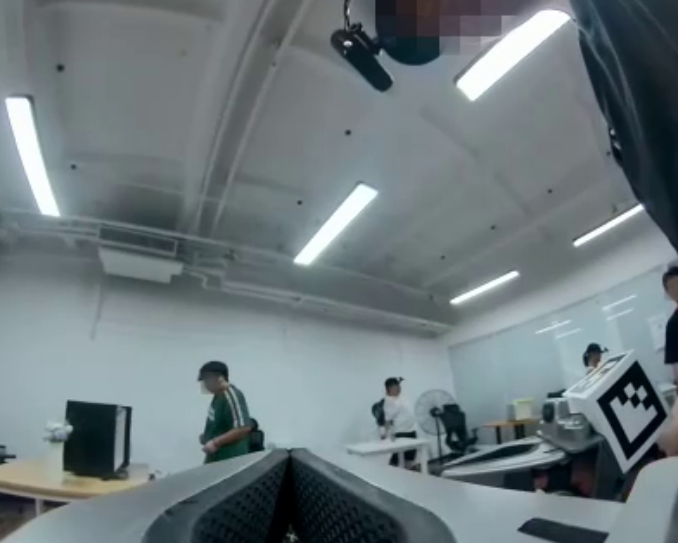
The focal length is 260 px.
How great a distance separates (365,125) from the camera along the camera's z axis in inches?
104.60

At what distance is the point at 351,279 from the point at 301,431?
9.237ft

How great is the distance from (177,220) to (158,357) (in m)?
1.775

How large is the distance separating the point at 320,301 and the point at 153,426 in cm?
277.9

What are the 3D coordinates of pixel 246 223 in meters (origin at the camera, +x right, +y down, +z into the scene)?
(-1.247, -0.688, 3.486)

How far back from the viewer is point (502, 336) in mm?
4901

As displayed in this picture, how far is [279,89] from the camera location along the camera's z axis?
216.5 cm

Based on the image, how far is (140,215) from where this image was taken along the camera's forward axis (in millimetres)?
2722

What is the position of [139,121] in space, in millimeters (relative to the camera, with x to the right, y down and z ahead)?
(-1695, -1458, 1849)

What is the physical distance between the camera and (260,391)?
3101mm

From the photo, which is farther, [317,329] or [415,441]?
[317,329]

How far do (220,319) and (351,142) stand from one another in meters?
2.746

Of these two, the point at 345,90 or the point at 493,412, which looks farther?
the point at 493,412

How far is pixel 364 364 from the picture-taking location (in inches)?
170.89

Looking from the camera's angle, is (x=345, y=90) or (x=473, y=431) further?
(x=473, y=431)

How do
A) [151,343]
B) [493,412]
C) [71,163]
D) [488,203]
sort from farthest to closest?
[493,412] → [488,203] → [151,343] → [71,163]

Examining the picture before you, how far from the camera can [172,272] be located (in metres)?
2.823

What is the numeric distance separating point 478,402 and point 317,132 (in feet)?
17.763

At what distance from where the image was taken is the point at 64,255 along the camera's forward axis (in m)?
2.375

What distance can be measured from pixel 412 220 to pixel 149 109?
3.541 metres

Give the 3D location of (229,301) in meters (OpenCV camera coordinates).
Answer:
(-1.566, 0.407, 3.515)

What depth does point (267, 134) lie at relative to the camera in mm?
2518

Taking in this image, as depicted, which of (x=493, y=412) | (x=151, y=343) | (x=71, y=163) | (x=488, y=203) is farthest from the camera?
(x=493, y=412)
